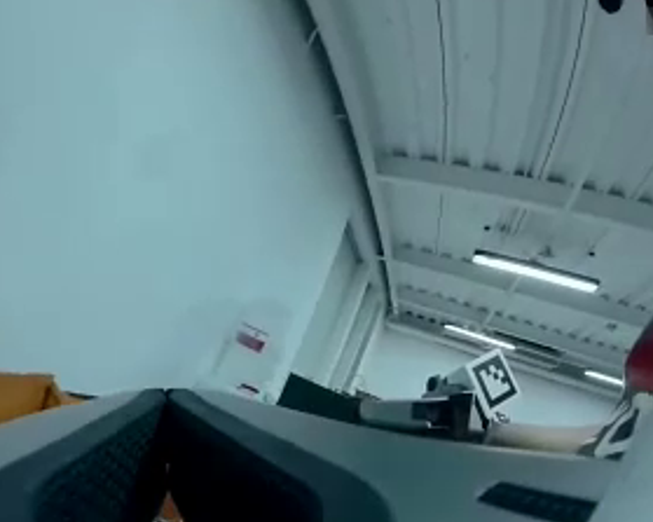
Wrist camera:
[request] Looking at this photo, is the spot at (146, 33) or the spot at (225, 356) farther from where the picture was taken? Reply in plain English.
[reply] The more distant is the spot at (225, 356).
[request] is the spot at (31, 291) closer than 35 cm to the camera
[reply] No.
[request] Camera distance of the spot at (108, 120)? Reply in plain English.
[reply] Approximately 79.1 cm.
[request] When you look at this photo, can you tell me which of the two, the spot at (55, 90) or the spot at (392, 165), is positioned farther away from the camera that took it? Reply in plain English.
[reply] I think the spot at (392, 165).
[request] Could you estimate how far the spot at (62, 305) is from the camera? Reply in plain English.
[reply] I'd estimate 76.7 cm.
